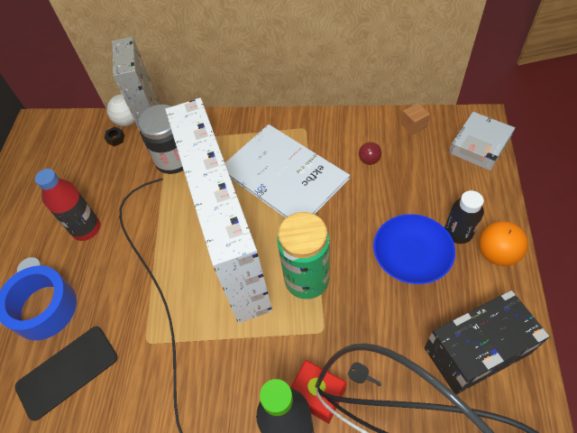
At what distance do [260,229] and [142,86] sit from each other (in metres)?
0.317

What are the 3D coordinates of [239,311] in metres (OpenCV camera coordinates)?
(-0.070, 0.136, 0.718)

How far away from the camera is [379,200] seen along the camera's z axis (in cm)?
85.2

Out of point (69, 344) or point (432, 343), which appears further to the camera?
point (69, 344)

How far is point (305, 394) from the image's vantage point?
0.649m

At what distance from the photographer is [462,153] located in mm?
875

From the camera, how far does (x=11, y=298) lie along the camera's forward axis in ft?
2.500

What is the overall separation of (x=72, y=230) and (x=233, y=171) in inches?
11.39

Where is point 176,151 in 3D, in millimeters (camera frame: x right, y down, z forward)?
(-194, -113, 862)

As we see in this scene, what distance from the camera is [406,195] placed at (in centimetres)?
85.4

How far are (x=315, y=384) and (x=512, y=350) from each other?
24.6 centimetres

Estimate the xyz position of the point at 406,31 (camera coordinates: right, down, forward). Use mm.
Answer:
(273, -431, 1185)

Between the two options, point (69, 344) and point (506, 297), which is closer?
point (506, 297)

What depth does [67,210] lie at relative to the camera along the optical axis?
0.775 meters

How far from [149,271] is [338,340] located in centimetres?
31.9

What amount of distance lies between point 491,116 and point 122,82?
25.76 inches

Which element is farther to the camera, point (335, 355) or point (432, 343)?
point (432, 343)

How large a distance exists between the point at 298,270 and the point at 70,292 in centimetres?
37.2

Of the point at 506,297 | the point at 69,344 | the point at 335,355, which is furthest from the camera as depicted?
the point at 69,344

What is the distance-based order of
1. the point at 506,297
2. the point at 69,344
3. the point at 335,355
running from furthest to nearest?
the point at 69,344 > the point at 506,297 > the point at 335,355

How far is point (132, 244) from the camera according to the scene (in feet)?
2.737

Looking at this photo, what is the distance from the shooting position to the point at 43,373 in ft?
2.373

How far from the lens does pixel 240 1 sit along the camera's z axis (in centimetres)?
114.1
